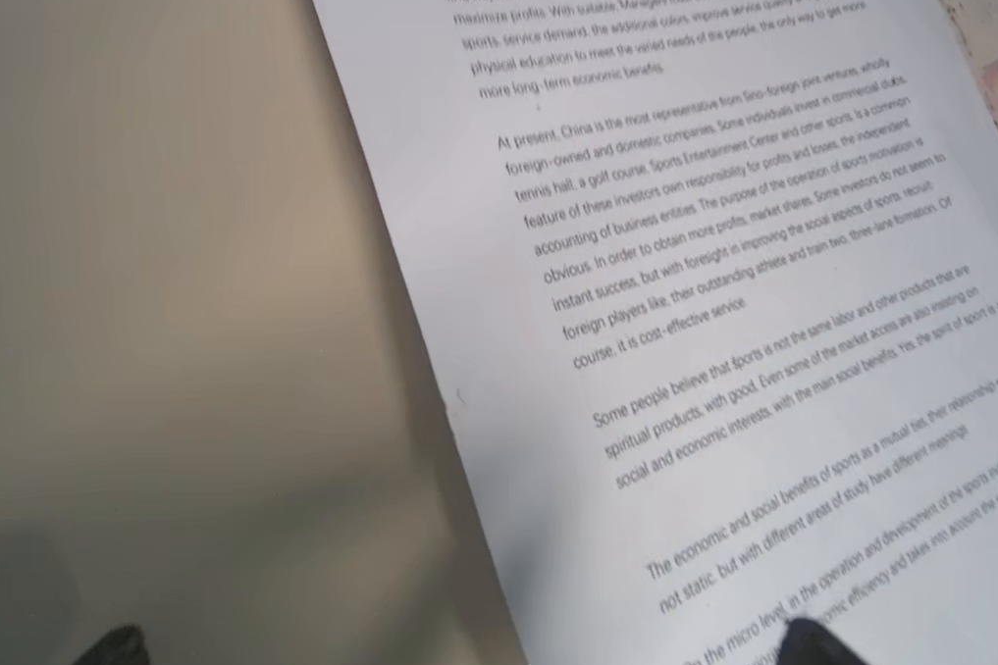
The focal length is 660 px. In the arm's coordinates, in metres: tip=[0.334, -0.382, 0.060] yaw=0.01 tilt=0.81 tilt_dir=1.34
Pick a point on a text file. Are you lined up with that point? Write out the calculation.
Text file: at (716, 139)
Going straight down, the gripper lands at: (402, 607)
Offset right in the image ~ 0.086 m
Offset up in the image ~ 0.107 m
Image right, in the arm's axes = (cos(yaw), sin(yaw)) = (cos(0.01), sin(0.01)) = (1.000, 0.010)
Image up, in the arm's axes = (-sin(yaw), cos(yaw)) = (-0.010, 1.000)
Move = offset right * image right + offset up * image up = 0.086 * (1.000, 0.010) + 0.107 * (-0.010, 1.000) = (0.085, 0.108) m
Target = tip + move = (0.334, -0.382) + (0.085, 0.108) = (0.419, -0.274) m
Length of the move = sqrt(0.085**2 + 0.108**2) = 0.137 m
Lined up (within 0.02 m)? 0.137 >= 0.02, so no
